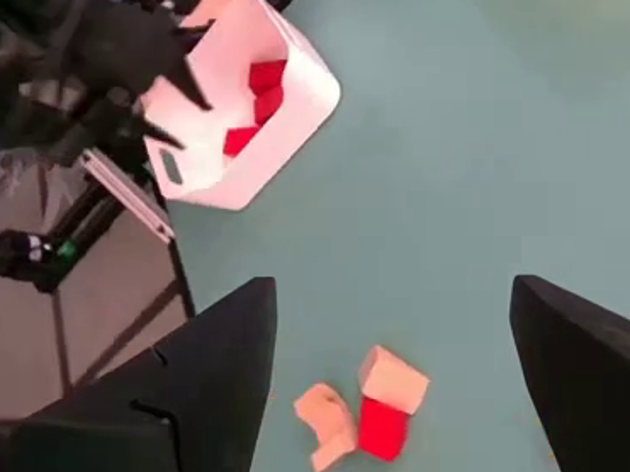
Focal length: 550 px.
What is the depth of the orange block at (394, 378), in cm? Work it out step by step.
Real size ≈ 3.3 cm
Opposite edges: (381, 401), (404, 362)
Size in pixels = √((404 - 381)² + (401 - 362)²) = 45 px
Depth = focal length × real size / size in pixels = 550 × 3.3 / 45 = 40.3 cm
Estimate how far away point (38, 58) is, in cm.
36.1
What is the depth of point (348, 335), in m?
0.463
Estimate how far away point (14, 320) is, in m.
2.874
